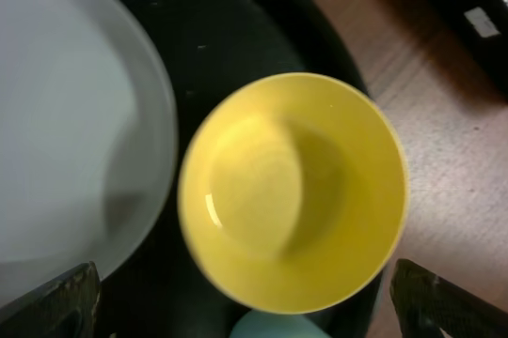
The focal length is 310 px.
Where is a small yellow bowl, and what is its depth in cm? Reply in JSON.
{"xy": [292, 186], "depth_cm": 19.8}
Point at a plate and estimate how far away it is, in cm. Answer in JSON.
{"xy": [62, 118], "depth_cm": 17.0}
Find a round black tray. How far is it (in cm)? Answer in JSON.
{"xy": [230, 42], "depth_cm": 18.9}
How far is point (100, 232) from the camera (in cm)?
17.7
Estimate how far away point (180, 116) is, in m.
0.185
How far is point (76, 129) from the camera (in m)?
0.172
